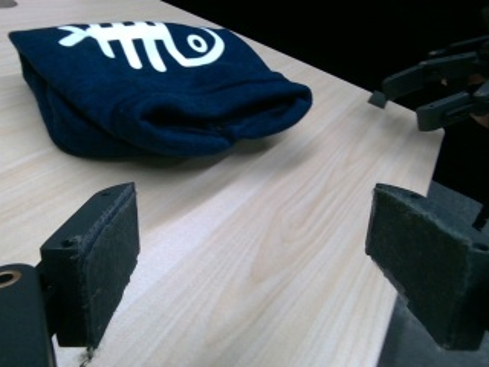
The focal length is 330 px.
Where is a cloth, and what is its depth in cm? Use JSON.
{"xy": [156, 106], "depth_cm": 19.2}
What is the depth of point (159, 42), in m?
0.28
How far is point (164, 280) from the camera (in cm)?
16.7
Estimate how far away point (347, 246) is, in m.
0.21
